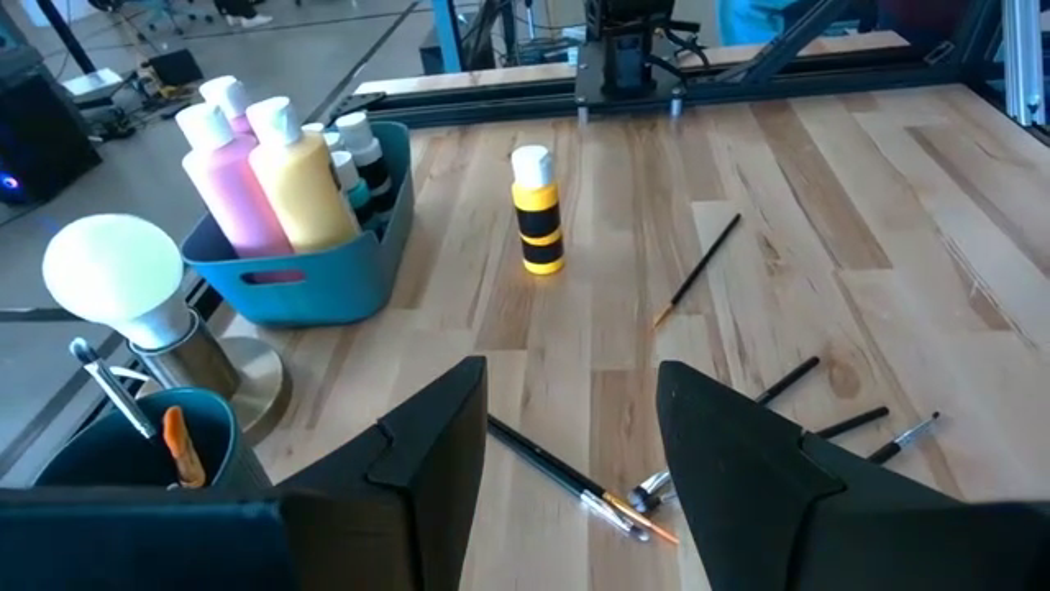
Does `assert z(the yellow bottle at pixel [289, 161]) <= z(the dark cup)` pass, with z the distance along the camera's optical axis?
no
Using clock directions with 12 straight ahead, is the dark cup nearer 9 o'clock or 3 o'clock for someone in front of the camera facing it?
3 o'clock
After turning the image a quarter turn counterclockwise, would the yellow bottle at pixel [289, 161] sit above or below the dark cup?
above
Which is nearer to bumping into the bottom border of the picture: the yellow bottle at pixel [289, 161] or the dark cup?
the dark cup
